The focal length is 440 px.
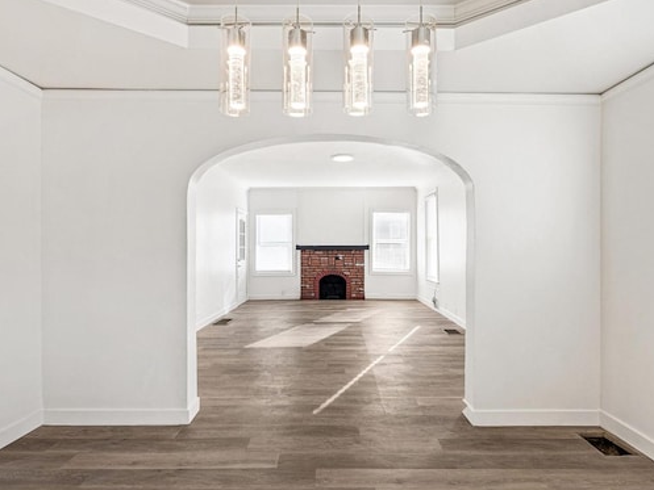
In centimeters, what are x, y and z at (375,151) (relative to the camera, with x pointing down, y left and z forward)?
(-131, -69, 626)

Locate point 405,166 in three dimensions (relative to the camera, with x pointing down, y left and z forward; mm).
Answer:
(-1288, -1296, 7300)

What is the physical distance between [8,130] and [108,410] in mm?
2007

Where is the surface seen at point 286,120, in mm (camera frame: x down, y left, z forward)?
(-890, 290, 3205)

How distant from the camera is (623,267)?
293cm

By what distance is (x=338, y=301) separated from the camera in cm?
990

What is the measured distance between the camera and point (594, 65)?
2.68m

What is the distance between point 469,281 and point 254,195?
760cm

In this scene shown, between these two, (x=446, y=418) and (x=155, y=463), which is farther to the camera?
(x=446, y=418)

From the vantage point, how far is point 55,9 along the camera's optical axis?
2173mm

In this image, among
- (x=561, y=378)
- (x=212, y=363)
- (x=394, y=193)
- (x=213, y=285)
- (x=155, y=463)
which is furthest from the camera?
(x=394, y=193)

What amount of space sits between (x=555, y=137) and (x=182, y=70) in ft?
8.52

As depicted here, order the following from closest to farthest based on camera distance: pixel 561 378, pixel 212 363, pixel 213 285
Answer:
pixel 561 378 < pixel 212 363 < pixel 213 285

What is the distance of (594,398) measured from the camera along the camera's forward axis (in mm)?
3171

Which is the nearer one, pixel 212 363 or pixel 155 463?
pixel 155 463

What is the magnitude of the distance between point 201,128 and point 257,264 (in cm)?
728

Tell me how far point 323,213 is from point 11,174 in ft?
25.0

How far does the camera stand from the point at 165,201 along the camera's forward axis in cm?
321

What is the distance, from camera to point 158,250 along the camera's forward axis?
10.5ft

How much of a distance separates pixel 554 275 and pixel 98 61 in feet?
10.9

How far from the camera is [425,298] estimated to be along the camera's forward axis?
9.21 metres

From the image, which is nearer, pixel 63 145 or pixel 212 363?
pixel 63 145

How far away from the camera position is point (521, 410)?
317 centimetres
